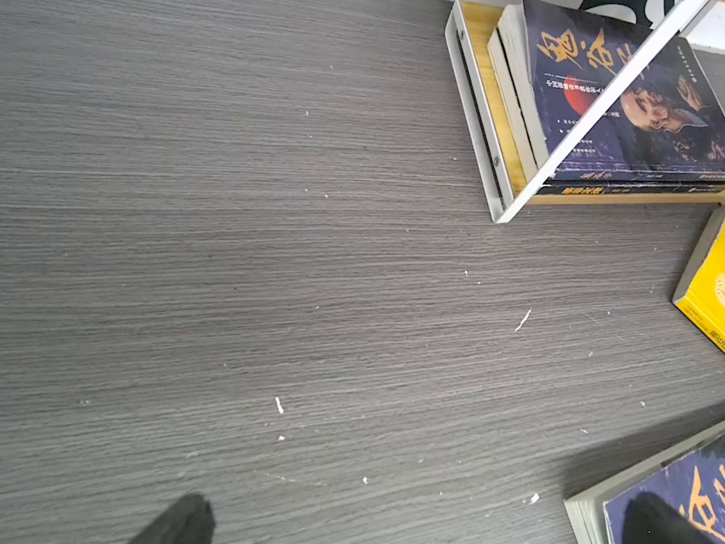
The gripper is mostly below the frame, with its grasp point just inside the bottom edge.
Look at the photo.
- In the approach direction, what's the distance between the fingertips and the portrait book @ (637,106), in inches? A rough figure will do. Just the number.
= 13
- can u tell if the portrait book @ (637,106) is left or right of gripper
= right
